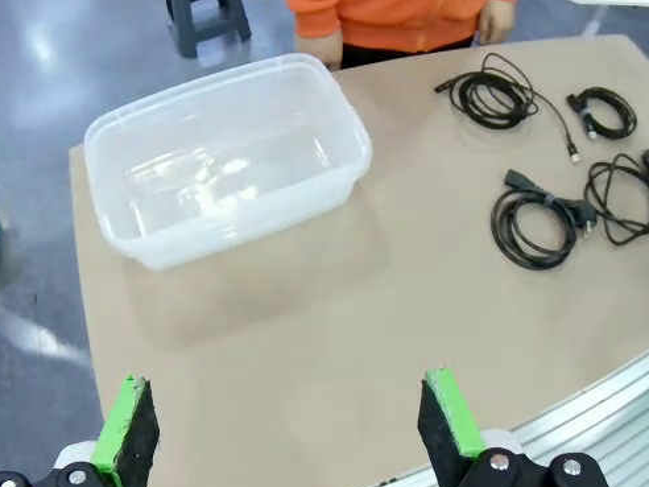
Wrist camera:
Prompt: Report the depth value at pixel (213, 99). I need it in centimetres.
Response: 62.2 centimetres

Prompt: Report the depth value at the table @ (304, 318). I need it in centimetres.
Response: 58.0 centimetres

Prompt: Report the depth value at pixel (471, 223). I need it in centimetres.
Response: 64.9 centimetres

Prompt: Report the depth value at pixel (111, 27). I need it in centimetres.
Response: 214.3 centimetres

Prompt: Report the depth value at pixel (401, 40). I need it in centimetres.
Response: 85.0 centimetres

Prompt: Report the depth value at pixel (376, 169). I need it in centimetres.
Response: 68.2 centimetres

